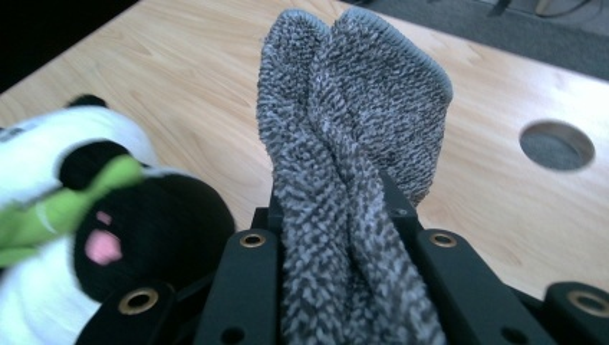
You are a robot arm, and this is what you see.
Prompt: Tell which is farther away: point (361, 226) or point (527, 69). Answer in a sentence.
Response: It would be point (527, 69).

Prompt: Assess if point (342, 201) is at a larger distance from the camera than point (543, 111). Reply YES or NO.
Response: NO

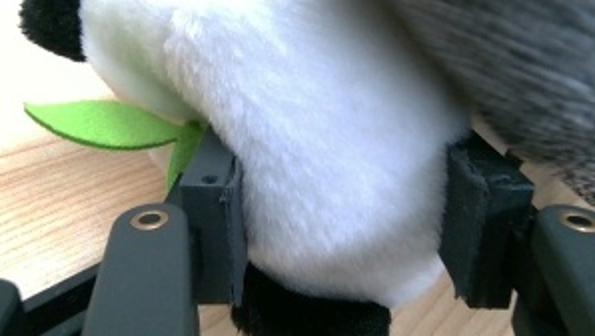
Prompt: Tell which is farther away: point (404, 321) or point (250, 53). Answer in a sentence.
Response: It would be point (404, 321).

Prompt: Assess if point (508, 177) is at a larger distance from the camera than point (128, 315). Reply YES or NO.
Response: YES

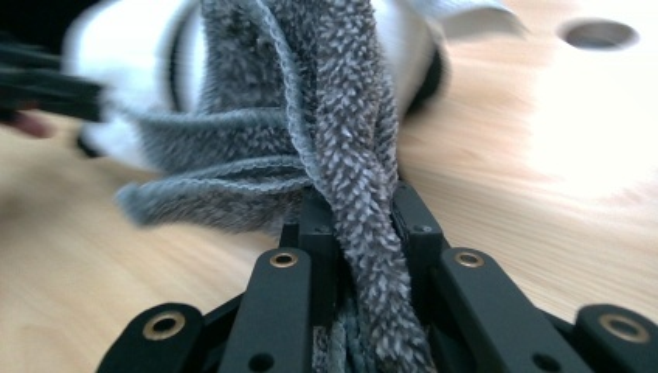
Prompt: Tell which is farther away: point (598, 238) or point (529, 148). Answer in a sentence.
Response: It would be point (529, 148).

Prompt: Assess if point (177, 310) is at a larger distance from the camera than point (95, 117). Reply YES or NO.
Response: NO

